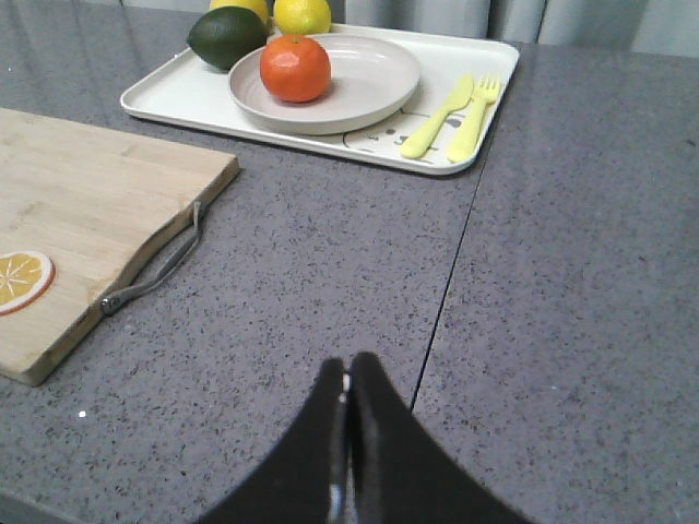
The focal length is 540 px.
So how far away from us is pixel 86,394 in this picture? It's about 32.0 cm away.
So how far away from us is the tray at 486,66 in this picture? It's about 60.7 cm away.
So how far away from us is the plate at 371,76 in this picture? It's about 59.8 cm away.
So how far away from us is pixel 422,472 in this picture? It's about 7.1 cm away.
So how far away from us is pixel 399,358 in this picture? It's about 32.8 cm away.
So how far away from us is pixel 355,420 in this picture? It's about 8.9 cm away.
